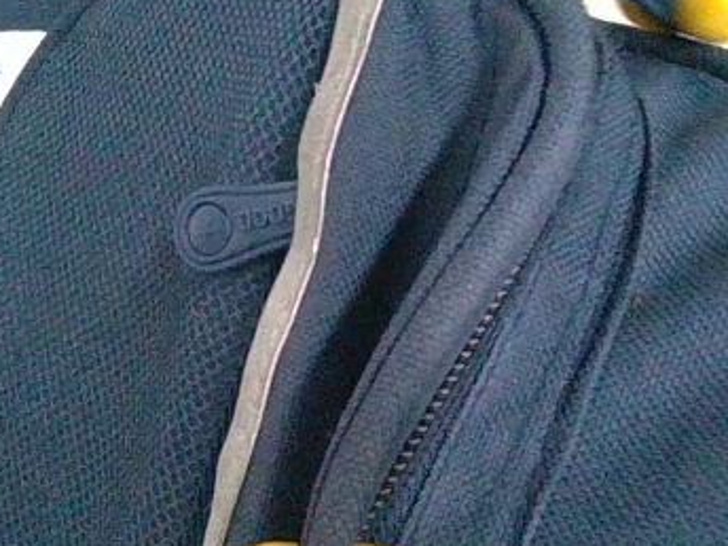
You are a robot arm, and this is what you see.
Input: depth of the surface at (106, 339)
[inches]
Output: Approximately 5.8 inches.
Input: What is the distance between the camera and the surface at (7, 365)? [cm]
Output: Approximately 15.7 centimetres.
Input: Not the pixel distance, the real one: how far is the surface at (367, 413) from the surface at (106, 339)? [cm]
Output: Approximately 6.6 centimetres.
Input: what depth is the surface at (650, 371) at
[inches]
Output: Approximately 4.9 inches.
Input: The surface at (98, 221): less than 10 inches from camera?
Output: Yep.
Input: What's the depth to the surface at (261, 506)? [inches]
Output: Approximately 4.5 inches.
